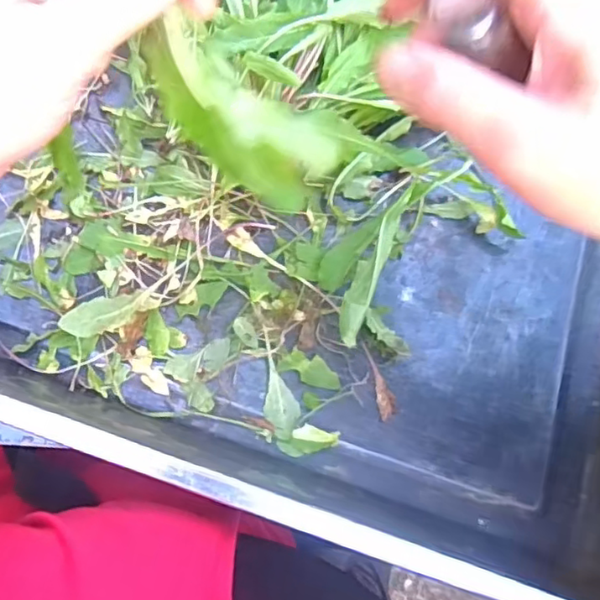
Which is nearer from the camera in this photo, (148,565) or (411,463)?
(148,565)

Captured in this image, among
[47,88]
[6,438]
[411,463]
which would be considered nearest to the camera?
[47,88]

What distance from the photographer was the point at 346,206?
37.7cm

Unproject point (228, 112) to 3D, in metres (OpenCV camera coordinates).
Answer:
(-0.029, -0.072, 0.228)

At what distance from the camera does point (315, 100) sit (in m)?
0.333

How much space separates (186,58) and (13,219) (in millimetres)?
180

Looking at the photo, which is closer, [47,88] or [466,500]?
[47,88]

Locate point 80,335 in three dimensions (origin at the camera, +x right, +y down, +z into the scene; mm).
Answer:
(-123, 20, 313)

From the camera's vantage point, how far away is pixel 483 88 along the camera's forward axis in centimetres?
19.8

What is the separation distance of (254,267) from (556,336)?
0.569ft

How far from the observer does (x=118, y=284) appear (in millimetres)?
332

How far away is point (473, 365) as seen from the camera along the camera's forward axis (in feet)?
1.207

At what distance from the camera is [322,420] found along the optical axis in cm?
33.5

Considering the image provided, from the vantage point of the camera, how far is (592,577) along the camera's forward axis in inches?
13.41

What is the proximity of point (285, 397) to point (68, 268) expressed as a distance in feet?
0.471

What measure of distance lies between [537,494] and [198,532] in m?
0.179

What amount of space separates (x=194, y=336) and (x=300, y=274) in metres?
0.070

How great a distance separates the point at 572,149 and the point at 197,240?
20.5 centimetres

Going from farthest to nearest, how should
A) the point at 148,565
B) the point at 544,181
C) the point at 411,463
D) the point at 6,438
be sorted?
the point at 411,463
the point at 6,438
the point at 148,565
the point at 544,181

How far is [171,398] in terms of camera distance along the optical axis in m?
0.322

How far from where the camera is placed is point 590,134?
187 mm

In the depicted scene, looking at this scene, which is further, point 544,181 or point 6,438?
point 6,438

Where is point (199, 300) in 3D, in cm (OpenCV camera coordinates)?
(-6.0, 0.0, 33.9)
